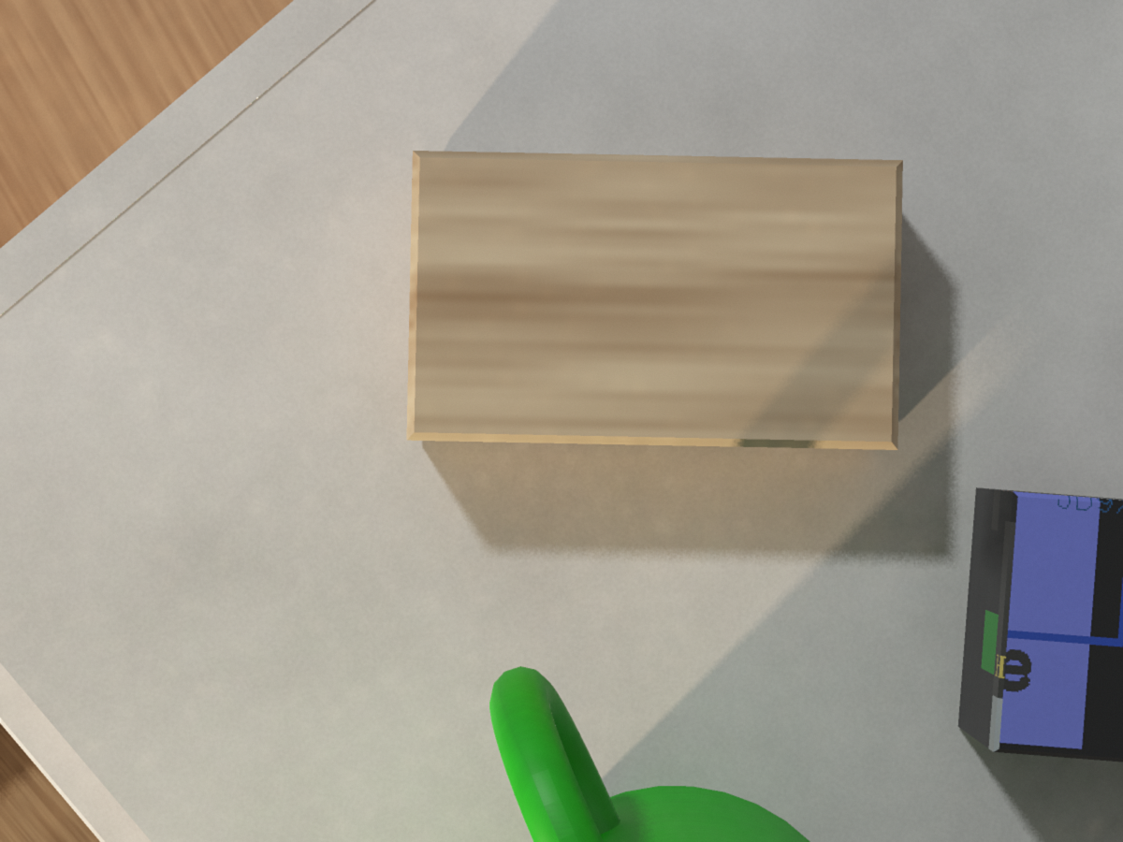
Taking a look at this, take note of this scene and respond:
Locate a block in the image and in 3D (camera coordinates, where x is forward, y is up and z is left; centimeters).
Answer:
[654,299], at (34.7, 2.2, -1.7)

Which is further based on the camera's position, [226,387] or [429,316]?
[226,387]

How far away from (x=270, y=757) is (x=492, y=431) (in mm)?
84

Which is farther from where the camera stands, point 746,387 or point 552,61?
point 552,61

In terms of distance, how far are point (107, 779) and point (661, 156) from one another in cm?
16.5

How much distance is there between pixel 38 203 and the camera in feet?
2.73

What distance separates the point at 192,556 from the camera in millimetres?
376

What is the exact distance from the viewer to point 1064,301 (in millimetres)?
376

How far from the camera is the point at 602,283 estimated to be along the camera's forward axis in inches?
13.66

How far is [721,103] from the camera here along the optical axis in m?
0.38

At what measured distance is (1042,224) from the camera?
14.82 inches

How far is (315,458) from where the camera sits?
14.80 inches

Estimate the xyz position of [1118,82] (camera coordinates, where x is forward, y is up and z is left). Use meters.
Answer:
(0.377, 0.068, -0.112)

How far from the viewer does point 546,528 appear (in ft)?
1.23

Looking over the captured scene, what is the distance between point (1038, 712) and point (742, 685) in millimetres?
60

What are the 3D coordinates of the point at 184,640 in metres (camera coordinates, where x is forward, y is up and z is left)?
(0.376, -0.044, 0.075)

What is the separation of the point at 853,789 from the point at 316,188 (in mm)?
161
